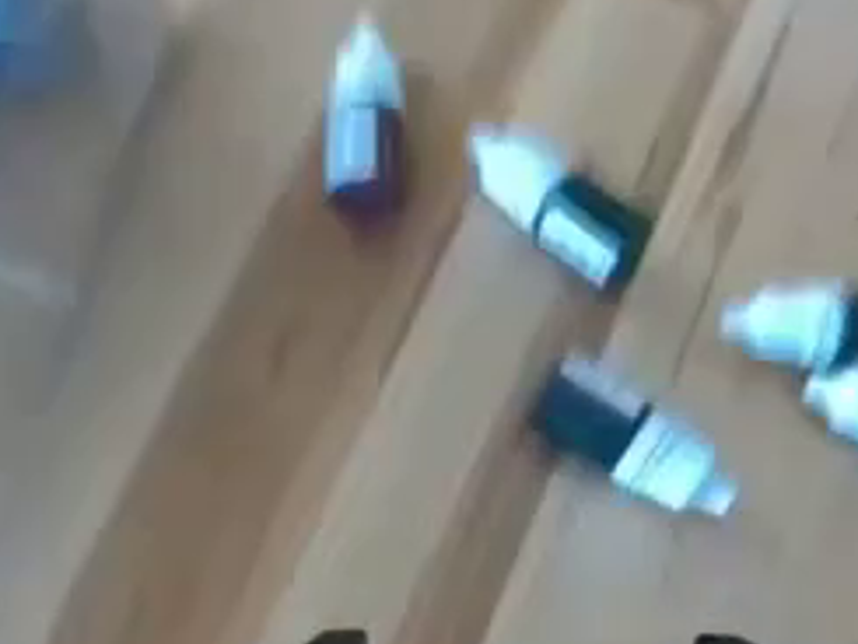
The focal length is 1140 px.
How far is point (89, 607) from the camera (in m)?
0.251
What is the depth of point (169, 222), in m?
0.280
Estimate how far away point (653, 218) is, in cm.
28.5
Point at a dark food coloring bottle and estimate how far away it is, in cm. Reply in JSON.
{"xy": [593, 418], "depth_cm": 25.2}
